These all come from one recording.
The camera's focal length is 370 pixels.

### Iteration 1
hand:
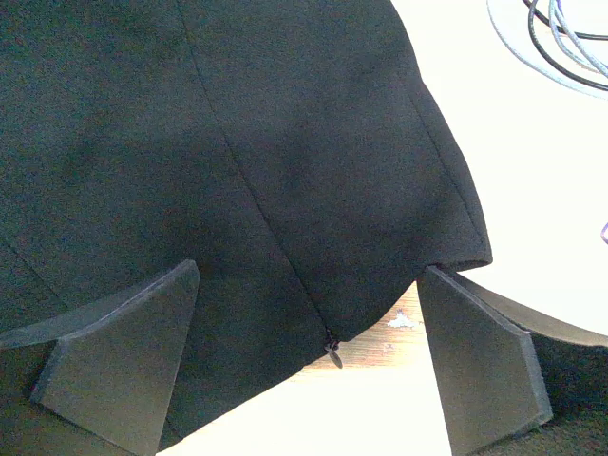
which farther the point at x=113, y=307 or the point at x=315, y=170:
the point at x=315, y=170
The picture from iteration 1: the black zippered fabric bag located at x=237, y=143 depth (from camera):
17.4 cm

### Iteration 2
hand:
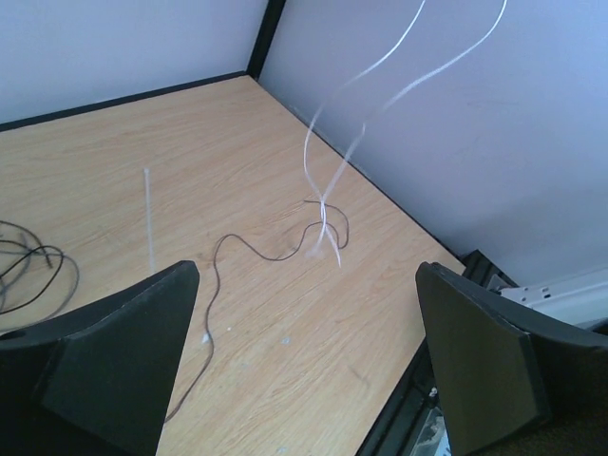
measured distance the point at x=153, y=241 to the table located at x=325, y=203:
34.6 cm

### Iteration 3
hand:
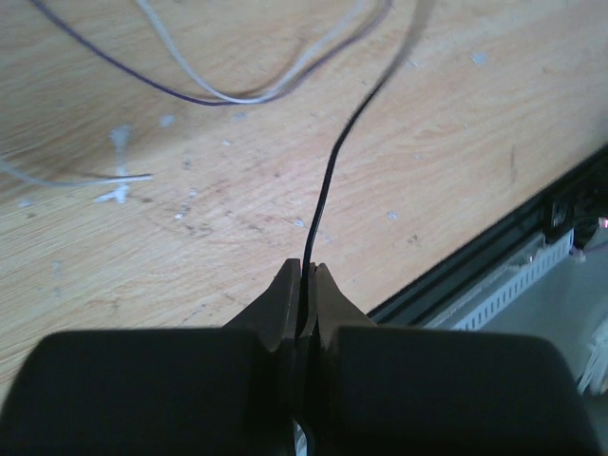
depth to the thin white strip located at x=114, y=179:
18.6 cm

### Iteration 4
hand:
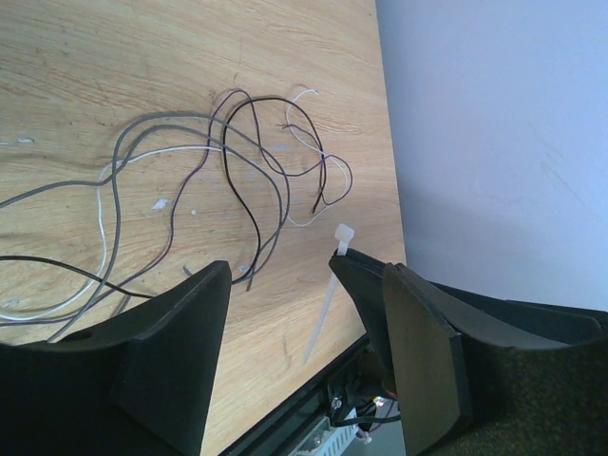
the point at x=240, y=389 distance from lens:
38.7 cm
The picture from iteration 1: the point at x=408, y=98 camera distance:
18.0 cm

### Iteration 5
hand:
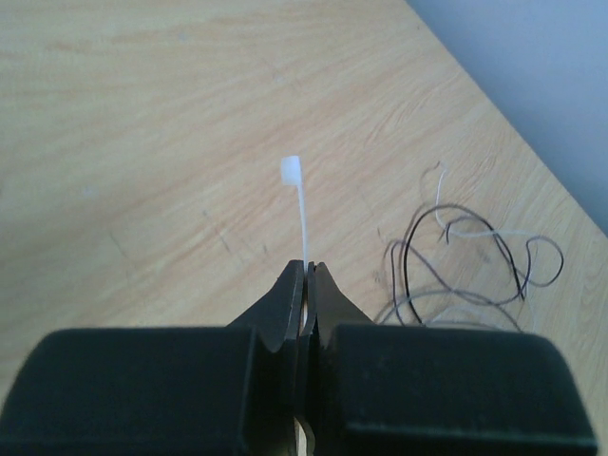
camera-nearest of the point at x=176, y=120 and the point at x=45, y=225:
the point at x=45, y=225
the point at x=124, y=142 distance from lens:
25.0 cm
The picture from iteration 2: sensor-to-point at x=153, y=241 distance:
55.9 cm
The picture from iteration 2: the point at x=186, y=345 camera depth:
48.7 cm

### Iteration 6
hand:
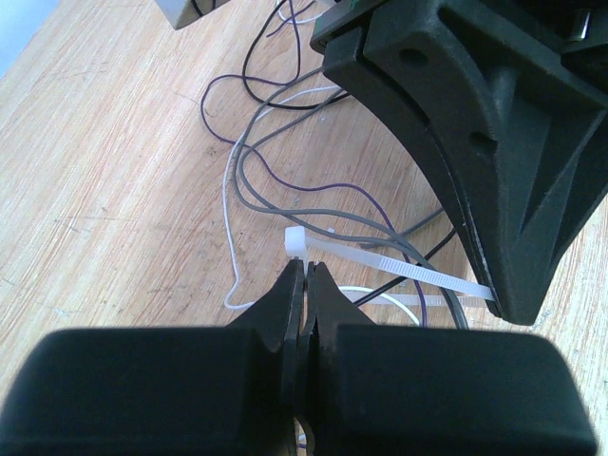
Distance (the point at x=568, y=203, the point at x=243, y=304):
17.6 cm
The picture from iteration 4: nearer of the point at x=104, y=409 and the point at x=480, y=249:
the point at x=104, y=409
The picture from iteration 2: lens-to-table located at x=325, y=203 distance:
76.3 cm
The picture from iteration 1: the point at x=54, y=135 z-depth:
17.2 cm
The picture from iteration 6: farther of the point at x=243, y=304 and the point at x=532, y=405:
the point at x=243, y=304
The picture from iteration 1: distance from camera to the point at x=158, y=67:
18.4 cm
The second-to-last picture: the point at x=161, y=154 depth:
26.1 cm
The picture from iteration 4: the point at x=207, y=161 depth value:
36.8 cm
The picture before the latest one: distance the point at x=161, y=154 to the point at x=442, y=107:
39.1 cm
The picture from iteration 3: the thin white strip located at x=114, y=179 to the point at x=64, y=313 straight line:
7.8 cm
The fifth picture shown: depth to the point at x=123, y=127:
25.4 cm
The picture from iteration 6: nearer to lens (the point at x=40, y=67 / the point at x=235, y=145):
the point at x=235, y=145
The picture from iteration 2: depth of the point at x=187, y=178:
66.1 cm
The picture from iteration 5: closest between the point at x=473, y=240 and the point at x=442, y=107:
the point at x=473, y=240
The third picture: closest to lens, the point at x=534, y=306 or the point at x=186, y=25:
the point at x=186, y=25
